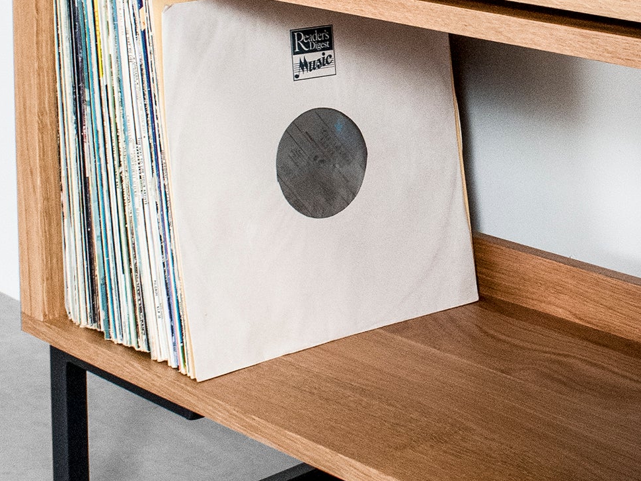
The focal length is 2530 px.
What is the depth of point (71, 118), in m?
2.394
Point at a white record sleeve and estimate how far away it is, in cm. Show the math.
Pixel: (249, 206)
Endpoints: (279, 4), (335, 338)
Span in pixels = √((335 − 279)² + (338 − 4)²) = 339 px
True span ≈ 32.0 cm
Depth = focal length × true span / span in pixels = 2530 × 32.0 / 339 = 238.8 cm
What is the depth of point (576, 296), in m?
2.499
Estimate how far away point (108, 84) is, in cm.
232.9
